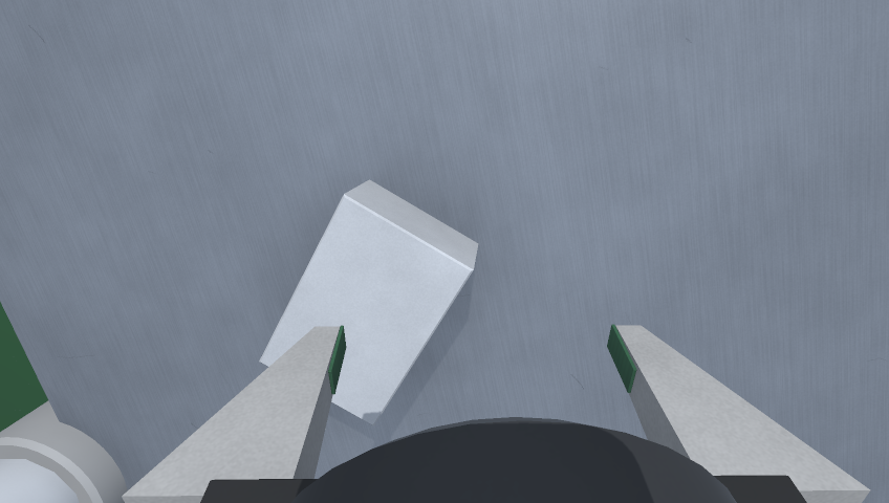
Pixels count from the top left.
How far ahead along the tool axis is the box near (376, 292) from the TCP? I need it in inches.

2.5 inches.

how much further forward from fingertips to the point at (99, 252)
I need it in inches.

4.7 inches.

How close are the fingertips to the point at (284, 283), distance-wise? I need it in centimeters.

14.7 centimeters.

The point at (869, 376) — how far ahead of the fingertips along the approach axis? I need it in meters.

0.063 meters.

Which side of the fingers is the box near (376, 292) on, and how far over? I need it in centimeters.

Left 3.5 centimeters.

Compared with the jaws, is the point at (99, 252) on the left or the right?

Left.

